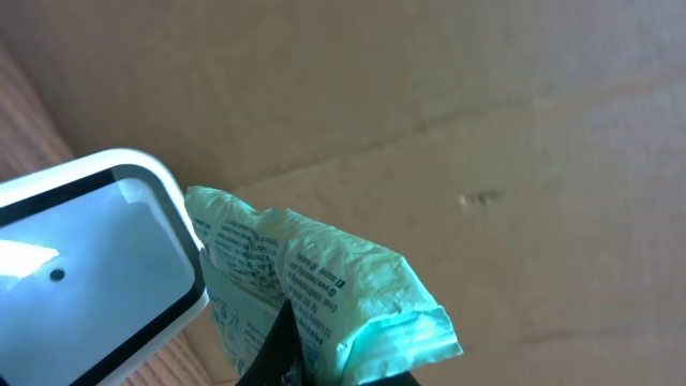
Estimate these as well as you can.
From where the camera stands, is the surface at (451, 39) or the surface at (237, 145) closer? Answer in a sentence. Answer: Between the surface at (451, 39) and the surface at (237, 145), the lens is nearest to the surface at (451, 39).
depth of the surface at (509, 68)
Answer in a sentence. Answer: The surface at (509, 68) appears at a camera distance of 15.8 cm.
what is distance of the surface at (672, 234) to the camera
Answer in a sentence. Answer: Measured from the camera, the surface at (672, 234) is 16.6 cm away.
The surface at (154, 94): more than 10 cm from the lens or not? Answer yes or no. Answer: Yes
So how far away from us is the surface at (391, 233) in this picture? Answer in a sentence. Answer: The camera sees the surface at (391, 233) at a depth of 20.0 cm.
